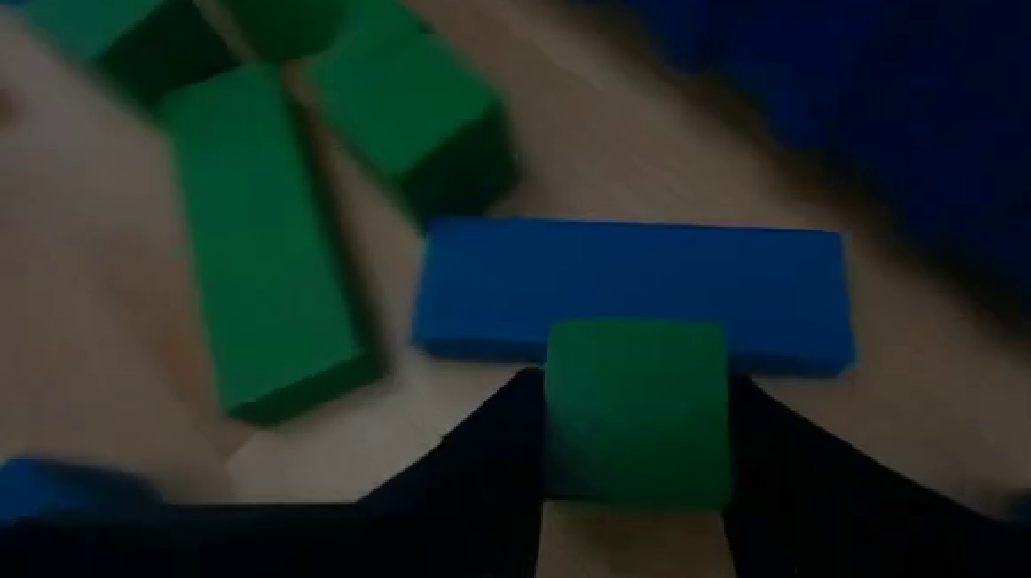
Prompt: Is a gripper opening of 4 cm wide enough to fit around the small green block near (637,412)? Format: JSON
Response: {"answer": true}

Prompt: Taking the long blue block near (630,293) as the starting point, is the small green block near (637,412) up or down in the frame? Format: JSON
Response: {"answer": "down"}

